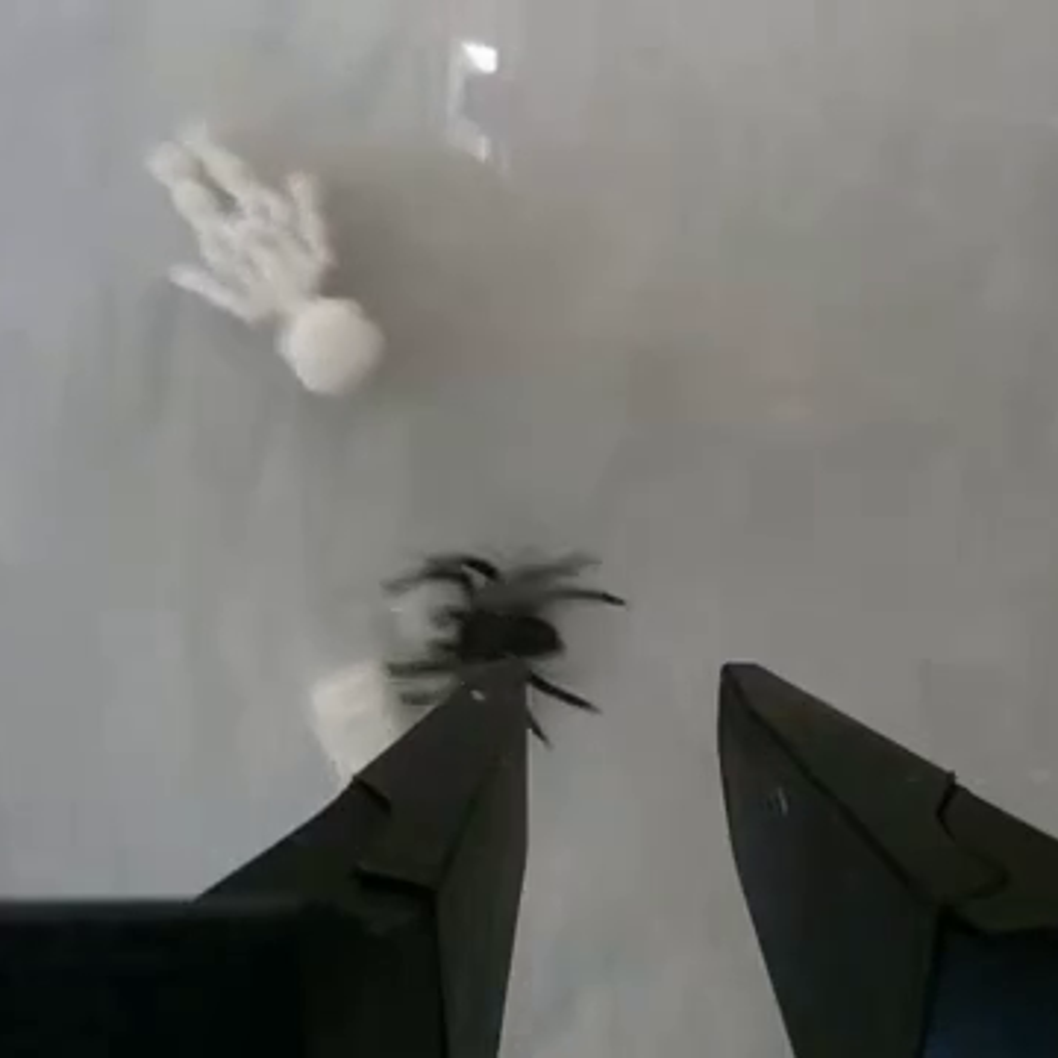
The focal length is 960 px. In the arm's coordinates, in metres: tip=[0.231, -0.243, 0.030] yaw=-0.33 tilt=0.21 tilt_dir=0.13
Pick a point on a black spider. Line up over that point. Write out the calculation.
Black spider: pixel (504, 630)
Going straight down, the gripper lands at: (563, 607)
Error right in the picture ≈ -0.009 m
Error up in the picture ≈ -0.003 m
Picture right, in the arm's axes = (cos(yaw), sin(yaw)) = (cos(-0.33), sin(-0.33)) = (0.946, -0.324)
Picture up, in the arm's axes = (-sin(yaw), cos(yaw)) = (0.324, 0.946)
Move = error right · picture right + error up · picture up = -0.009 · (0.946, -0.324) + (-0.003) · (0.324, 0.946) = (-0.009, 0.000) m
Target = tip + move = (0.231, -0.243) + (-0.009, 0.000) = (0.222, -0.243) m
Length of the move = √((-0.009)² + 0.000²) = 0.009 m
Lined up before moving (within 0.02 m)? 0.009 < 0.02, so yes
